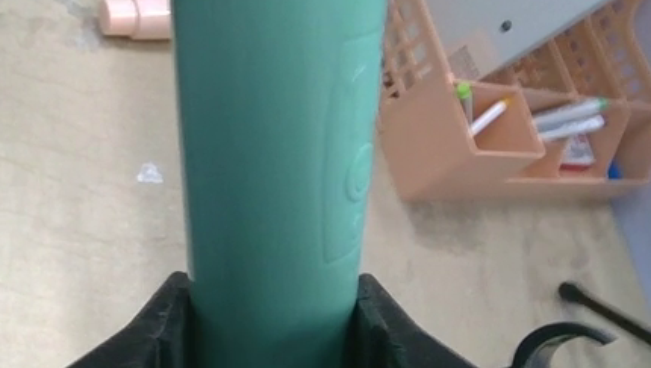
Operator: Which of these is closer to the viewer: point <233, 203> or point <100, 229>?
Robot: point <233, 203>
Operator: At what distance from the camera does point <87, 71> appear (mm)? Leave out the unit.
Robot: 445
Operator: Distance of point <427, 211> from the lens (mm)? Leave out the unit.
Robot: 571
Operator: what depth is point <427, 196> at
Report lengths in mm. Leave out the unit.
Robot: 560
